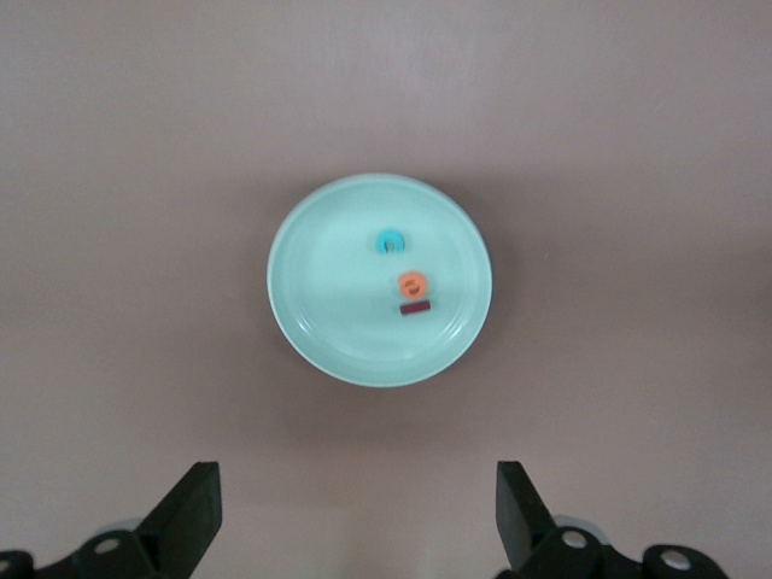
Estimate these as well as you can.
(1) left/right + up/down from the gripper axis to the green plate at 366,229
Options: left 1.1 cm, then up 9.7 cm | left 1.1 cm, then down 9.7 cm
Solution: left 1.1 cm, then up 9.7 cm
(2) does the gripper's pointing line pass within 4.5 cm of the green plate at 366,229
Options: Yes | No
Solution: No
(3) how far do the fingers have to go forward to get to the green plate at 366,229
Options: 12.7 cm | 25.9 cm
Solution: 25.9 cm
